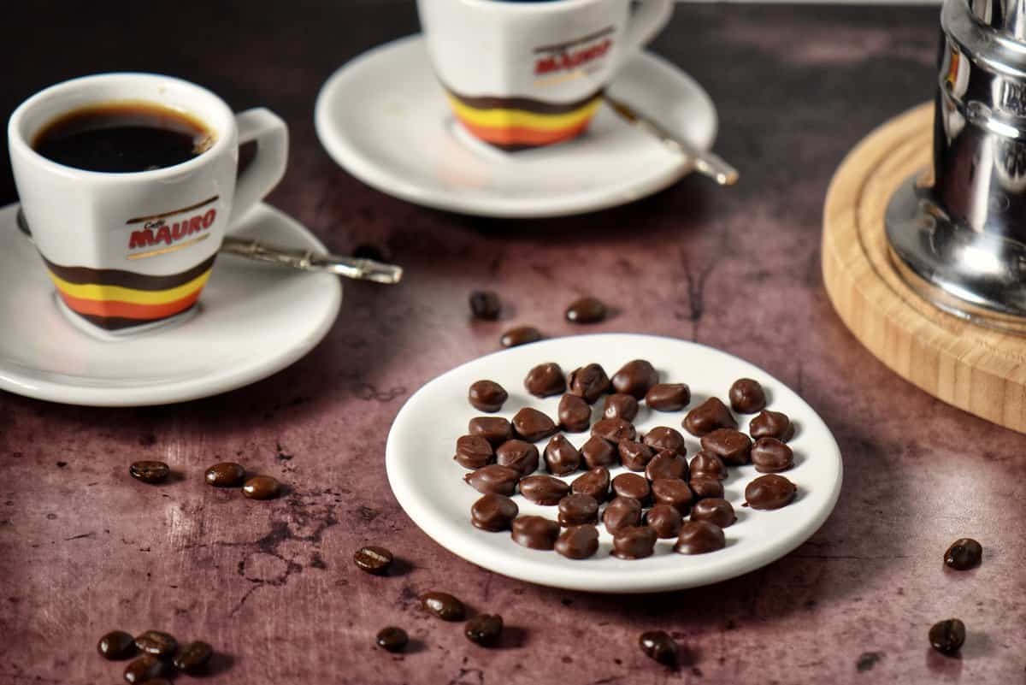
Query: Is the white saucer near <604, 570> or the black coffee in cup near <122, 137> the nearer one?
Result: The white saucer
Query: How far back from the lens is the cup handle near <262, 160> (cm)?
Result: Roughly 62.5 cm
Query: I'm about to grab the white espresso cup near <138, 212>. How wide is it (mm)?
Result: Roughly 70 mm
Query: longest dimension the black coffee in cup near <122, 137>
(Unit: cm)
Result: Roughly 5.1 cm
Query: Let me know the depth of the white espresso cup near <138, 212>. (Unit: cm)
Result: Roughly 57.3 cm
